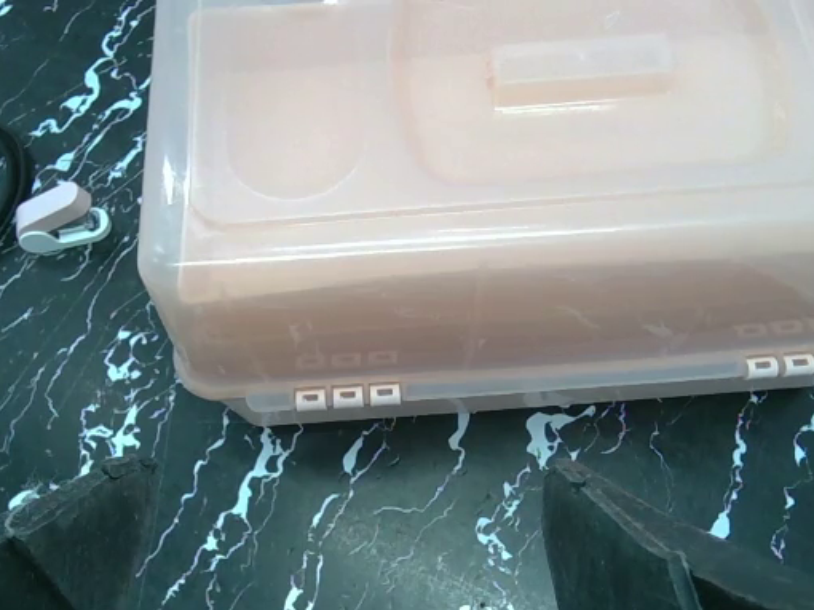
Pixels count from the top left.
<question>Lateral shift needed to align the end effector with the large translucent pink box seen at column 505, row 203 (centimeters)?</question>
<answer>Right 7 cm.</answer>
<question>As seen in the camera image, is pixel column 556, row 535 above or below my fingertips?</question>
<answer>Below.</answer>
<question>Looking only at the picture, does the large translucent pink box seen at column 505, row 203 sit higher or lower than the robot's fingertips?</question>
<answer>Higher.</answer>
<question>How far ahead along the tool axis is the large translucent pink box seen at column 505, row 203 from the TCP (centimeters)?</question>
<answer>Approximately 17 cm.</answer>
